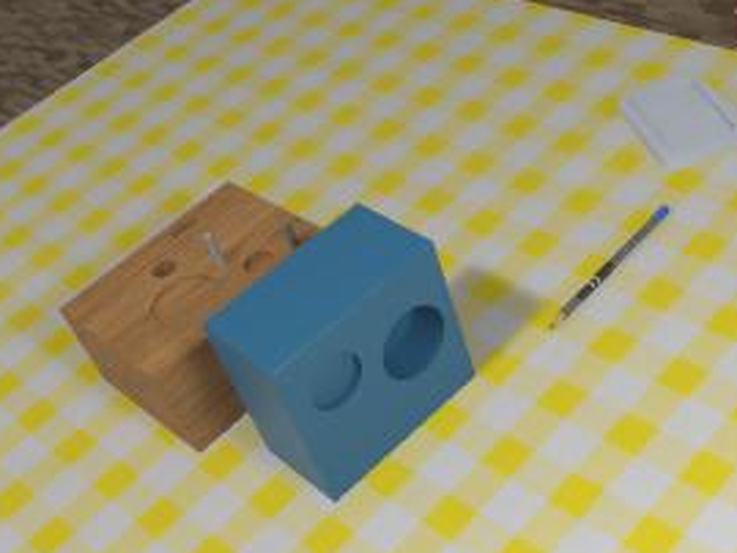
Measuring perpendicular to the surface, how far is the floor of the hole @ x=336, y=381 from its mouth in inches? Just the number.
0.3
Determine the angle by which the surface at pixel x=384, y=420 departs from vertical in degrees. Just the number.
0
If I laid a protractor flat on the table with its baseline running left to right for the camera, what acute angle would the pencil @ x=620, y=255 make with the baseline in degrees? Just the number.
45
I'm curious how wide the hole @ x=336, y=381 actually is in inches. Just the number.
1.4
